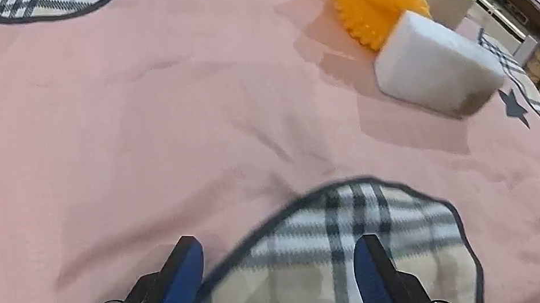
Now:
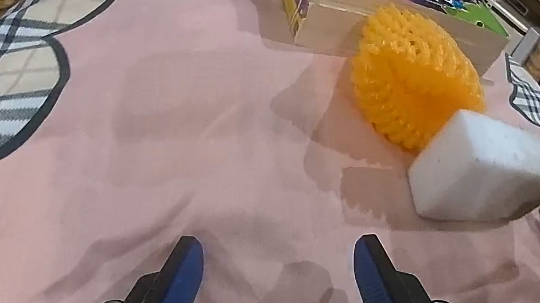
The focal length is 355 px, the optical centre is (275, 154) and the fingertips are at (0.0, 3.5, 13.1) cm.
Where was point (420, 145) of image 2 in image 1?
[381, 45]
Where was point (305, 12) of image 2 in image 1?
out of view
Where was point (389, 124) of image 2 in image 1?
[358, 28]
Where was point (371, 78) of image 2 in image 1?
out of view
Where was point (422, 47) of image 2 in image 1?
out of view
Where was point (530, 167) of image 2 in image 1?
[465, 53]
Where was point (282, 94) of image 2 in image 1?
[282, 5]
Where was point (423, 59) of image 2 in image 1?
out of view
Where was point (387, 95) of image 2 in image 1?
[356, 4]
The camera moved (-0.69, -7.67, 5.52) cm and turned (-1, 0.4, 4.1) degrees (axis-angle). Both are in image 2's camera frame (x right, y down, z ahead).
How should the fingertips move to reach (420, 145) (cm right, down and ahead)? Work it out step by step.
Same point in image 1: (381, 45)
Lens distortion: too large to triangulate
Depth by eye ≈ 17.0 cm
Right of the camera ≈ 7.4 cm
Down from the camera ≈ -0.4 cm
Offset = (right, down, depth) - fingertips = (7.4, -0.4, 17.0) - (0.0, 3.5, 13.1) = (7.4, -3.9, 3.9) cm
Would closing now pinch that exact spot? no
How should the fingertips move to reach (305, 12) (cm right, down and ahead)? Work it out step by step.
Same point in image 1: out of view, so can't triangulate
Depth by eye ≈ 19.7 cm
Right of the camera ≈ 1.8 cm
Down from the camera ≈ -8.3 cm
Offset = (right, down, depth) - fingertips = (1.8, -8.3, 19.7) - (0.0, 3.5, 13.1) = (1.8, -11.8, 6.6) cm
Would closing now pinch that exact spot? no
